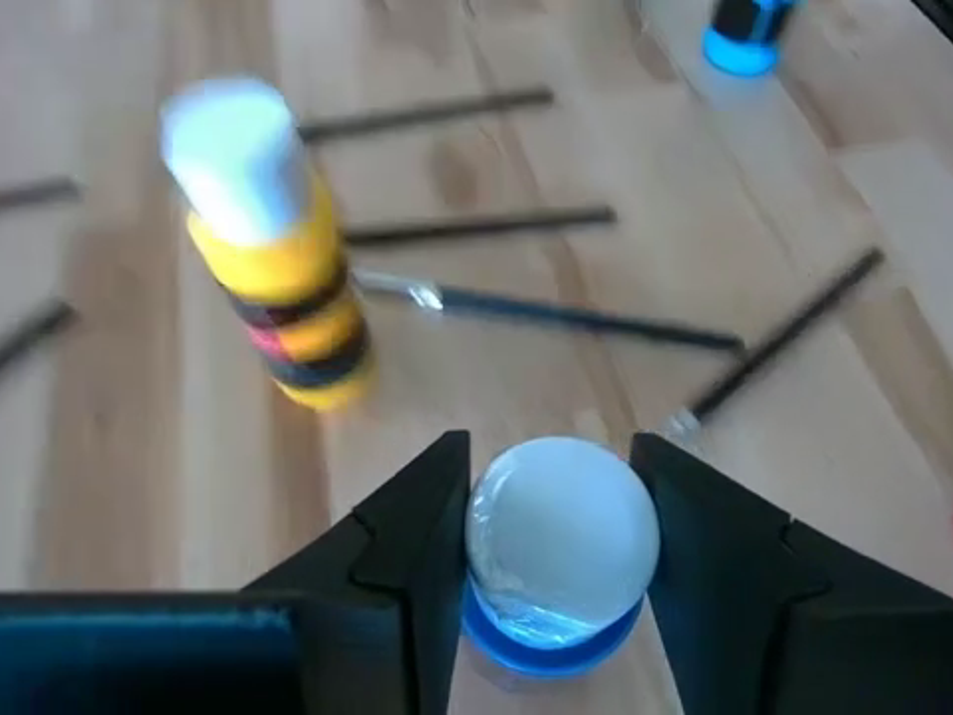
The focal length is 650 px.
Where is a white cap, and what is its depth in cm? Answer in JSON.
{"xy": [233, 147], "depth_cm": 12.6}
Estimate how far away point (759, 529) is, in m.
0.07
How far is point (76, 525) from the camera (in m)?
0.19
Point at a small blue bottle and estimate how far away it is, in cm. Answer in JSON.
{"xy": [749, 42], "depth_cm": 27.6}
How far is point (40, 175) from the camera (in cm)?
25.8
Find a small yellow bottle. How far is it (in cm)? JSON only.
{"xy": [263, 227], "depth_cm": 13.8}
